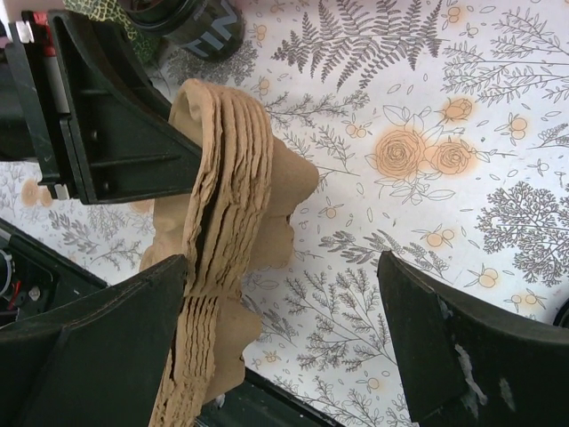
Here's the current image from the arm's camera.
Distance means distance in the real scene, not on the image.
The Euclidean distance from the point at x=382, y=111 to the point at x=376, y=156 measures 1.6 in.
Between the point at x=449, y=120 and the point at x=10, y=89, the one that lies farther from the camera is the point at x=449, y=120.
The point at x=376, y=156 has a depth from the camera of 11.9 in.
